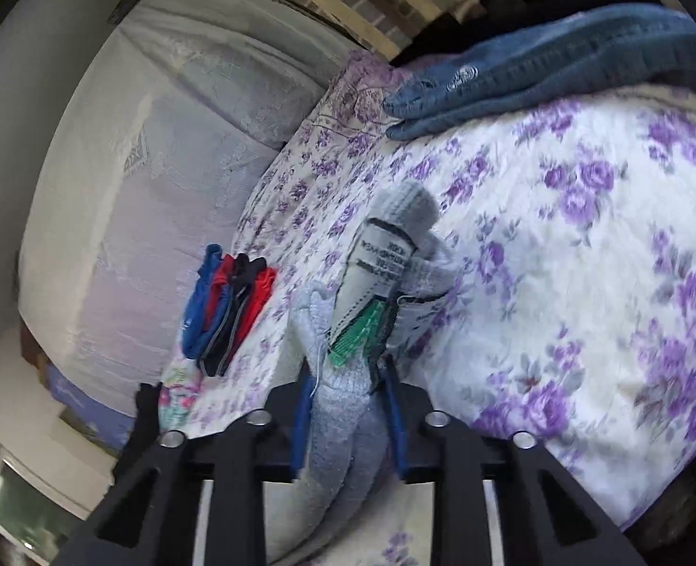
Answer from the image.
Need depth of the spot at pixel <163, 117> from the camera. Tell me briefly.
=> From where the picture was taken, the spot at pixel <163, 117> is about 72.3 centimetres away.
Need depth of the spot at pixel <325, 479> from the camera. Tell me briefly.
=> From where the picture was taken, the spot at pixel <325, 479> is about 9.5 centimetres away.
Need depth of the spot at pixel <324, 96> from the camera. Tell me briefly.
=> From where the picture was taken, the spot at pixel <324, 96> is about 77.8 centimetres away.
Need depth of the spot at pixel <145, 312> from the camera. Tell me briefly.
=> From where the picture was taken, the spot at pixel <145, 312> is about 98.4 centimetres away.
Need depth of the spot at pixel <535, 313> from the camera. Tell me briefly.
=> From where the picture was taken, the spot at pixel <535, 313> is about 9.8 centimetres away.
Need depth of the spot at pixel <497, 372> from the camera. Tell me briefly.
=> From where the picture was taken, the spot at pixel <497, 372> is about 10.1 centimetres away.
